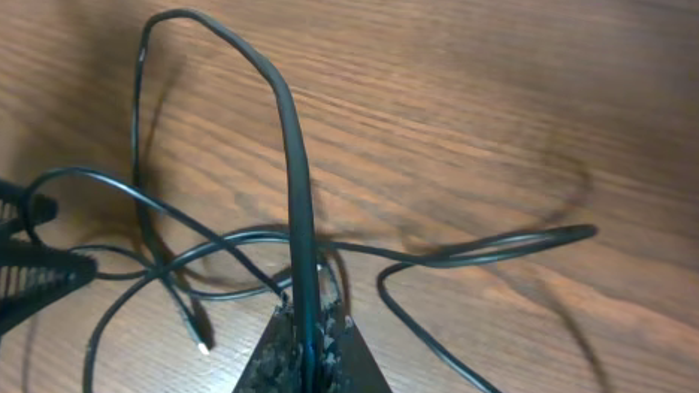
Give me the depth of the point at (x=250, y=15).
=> 345 millimeters
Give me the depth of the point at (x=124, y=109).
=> 347 millimeters
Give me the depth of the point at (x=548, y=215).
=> 289 millimeters
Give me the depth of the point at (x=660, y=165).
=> 286 millimeters
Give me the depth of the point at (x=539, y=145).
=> 298 millimeters
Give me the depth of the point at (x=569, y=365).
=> 274 millimeters
